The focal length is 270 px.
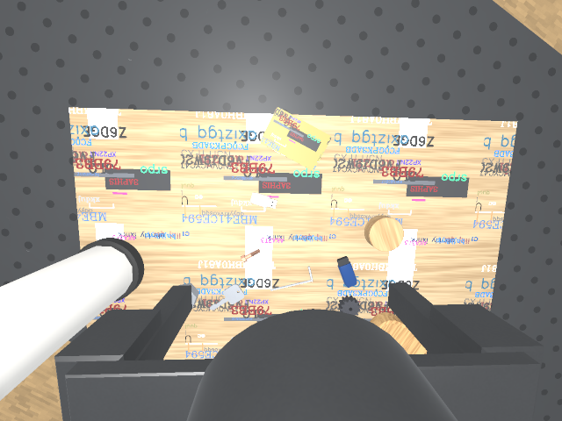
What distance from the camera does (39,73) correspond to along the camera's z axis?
1.172ft

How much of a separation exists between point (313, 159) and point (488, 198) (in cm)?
26.3

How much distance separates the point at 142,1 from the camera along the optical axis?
1.143ft

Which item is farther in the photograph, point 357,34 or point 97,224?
point 97,224

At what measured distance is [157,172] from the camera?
37.7 centimetres

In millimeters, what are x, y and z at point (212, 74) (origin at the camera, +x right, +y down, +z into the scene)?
(-92, -183, 363)

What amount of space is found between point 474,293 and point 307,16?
468 millimetres

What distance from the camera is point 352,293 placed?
41.1cm

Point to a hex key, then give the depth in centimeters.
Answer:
(298, 283), 40.3 centimeters

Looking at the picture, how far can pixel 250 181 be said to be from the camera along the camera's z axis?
1.255 feet

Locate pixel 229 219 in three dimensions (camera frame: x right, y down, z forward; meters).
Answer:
(-0.074, 0.013, 0.389)

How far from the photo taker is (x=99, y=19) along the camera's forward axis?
350mm

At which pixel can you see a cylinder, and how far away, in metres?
[384, 232], 0.374 metres

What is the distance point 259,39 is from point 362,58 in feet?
0.459

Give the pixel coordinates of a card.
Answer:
(295,139)

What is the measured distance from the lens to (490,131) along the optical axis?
0.382m

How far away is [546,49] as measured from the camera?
0.370 metres

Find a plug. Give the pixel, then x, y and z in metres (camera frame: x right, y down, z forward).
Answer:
[262,200], at (-0.025, -0.014, 0.379)

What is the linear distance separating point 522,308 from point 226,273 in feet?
1.516

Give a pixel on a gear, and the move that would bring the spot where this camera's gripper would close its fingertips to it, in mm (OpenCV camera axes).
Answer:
[349,305], offset (96, 95, 256)

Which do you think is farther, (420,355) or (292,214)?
(292,214)

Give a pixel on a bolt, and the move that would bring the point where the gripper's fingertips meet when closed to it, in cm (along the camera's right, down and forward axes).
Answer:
[248,255], offset (-5.2, 2.1, 24.9)
